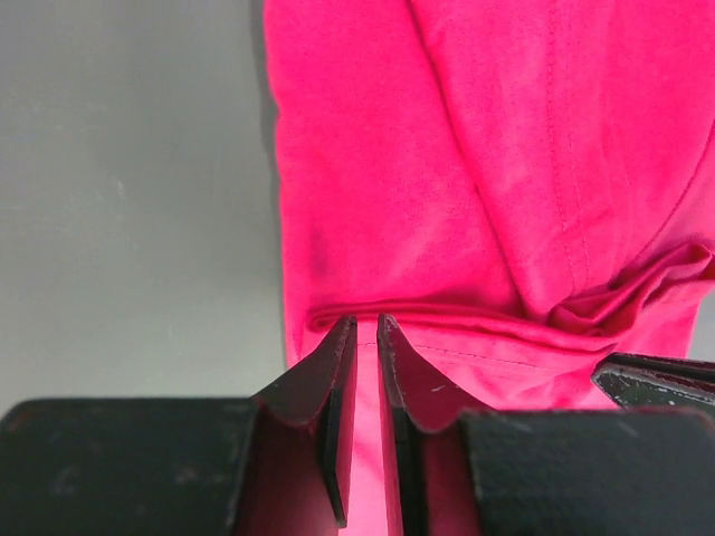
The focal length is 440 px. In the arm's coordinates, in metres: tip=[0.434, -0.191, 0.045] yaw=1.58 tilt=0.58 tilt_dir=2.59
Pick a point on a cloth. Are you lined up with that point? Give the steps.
Cloth: pixel (497, 162)
Going straight down, the gripper lands at: (351, 304)
Gap right in the picture ≈ 0.051 m
Gap up in the picture ≈ 0.052 m
Picture right, in the arm's axes = (cos(yaw), sin(yaw)) = (cos(1.58), sin(1.58)) = (-0.009, 1.000)
Picture up, in the arm's axes = (-sin(yaw), cos(yaw)) = (-1.000, -0.009)
Move = gap right × picture right + gap up × picture up = 0.051 × (-0.009, 1.000) + 0.052 × (-1.000, -0.009) = (-0.052, 0.051) m
Target = tip + move = (0.434, -0.191) + (-0.052, 0.051) = (0.382, -0.140) m
Length of the move = √((-0.052)² + 0.051²) = 0.073 m
Lined up (within 0.02 m)? 0.073 ≥ 0.02, so no
